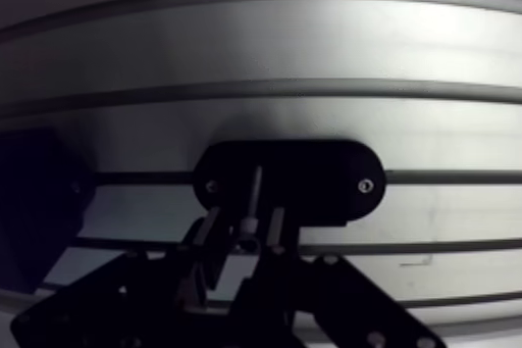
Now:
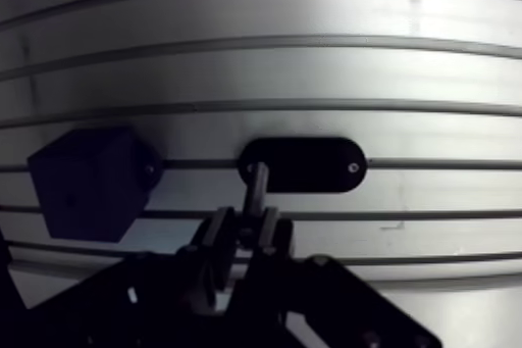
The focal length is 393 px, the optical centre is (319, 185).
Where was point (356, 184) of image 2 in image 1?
[370, 208]
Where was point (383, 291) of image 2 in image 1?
hidden
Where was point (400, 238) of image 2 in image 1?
[426, 276]
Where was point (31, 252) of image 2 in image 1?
out of view
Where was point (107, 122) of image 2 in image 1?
[26, 122]
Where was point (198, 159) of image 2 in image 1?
[142, 171]
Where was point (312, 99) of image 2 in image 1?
[302, 80]
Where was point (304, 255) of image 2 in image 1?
hidden
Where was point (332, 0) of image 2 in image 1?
out of view
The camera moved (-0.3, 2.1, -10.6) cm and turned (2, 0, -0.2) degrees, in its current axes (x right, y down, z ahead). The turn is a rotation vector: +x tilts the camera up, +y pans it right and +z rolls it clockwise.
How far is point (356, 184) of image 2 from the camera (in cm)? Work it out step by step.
Match in image 1: (370, 208)
Lens distortion: small
Without the rotation = (370, 208) rotated by (-2, 0, 0.2) degrees = (370, 222)
Disparity in y = 222 - 184 = 38 px
Pixels from centre = 222 - 185 = 37 px
Depth = (focal length * move down - pixels from centre * move ahead) / disparity = (393 * 2.1 - 37 * (-10.6)) / 38 = (825.3 - (-392.2)) / 38 = 1217.5 / 38 = 32.0 cm
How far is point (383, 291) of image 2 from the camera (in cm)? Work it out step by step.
Match in image 1: hidden, so can't triangulate
Estimated depth ≈ 37.2 cm
